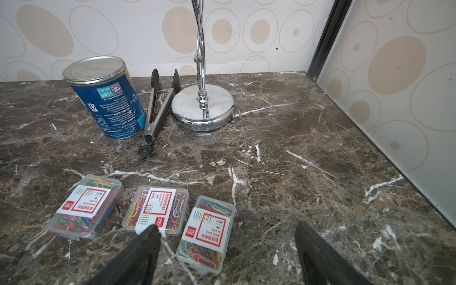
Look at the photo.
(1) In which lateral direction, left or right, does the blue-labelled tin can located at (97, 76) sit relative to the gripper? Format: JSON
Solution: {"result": "left"}
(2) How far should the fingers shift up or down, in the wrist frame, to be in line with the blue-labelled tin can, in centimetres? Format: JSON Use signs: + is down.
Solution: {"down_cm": -6.3}
